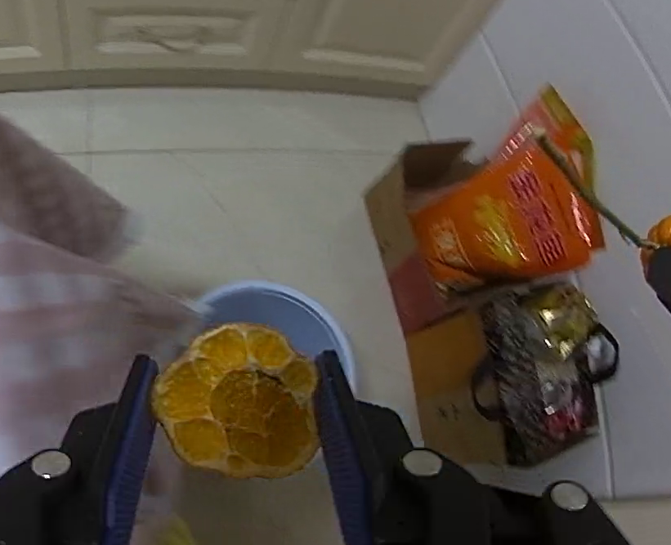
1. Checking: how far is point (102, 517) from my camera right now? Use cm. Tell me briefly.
Point (102, 517) appears at a camera distance of 6.4 cm.
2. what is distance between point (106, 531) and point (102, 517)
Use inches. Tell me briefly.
Straight-line distance, point (106, 531) to point (102, 517): 0.1 in.
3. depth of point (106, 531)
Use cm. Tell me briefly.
Point (106, 531) sits 6.2 cm from the camera.
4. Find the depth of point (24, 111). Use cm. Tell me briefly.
Looking through the camera, point (24, 111) is about 84.1 cm away.
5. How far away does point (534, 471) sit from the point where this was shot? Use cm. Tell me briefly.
In this image, the depth of point (534, 471) is roughly 88.7 cm.
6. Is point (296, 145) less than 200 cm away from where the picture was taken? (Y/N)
Y
